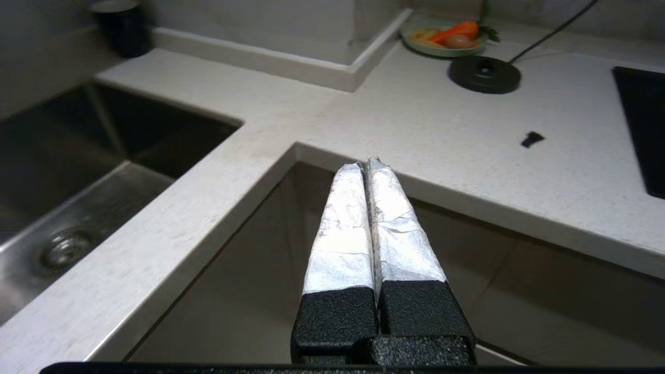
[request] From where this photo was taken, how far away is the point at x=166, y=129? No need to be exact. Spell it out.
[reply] six hundred fifty-five millimetres
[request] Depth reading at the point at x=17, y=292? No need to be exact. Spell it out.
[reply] five hundred forty-nine millimetres
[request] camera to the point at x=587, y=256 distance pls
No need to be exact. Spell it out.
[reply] four hundred forty-one millimetres
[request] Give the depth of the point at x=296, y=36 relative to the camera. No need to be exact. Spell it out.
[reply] six hundred eight millimetres
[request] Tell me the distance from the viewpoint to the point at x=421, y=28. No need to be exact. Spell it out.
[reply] eight hundred seven millimetres
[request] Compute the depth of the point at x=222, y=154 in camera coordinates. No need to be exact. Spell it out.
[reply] four hundred ninety-one millimetres
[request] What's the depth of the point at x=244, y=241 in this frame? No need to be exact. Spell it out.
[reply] four hundred ninety-nine millimetres
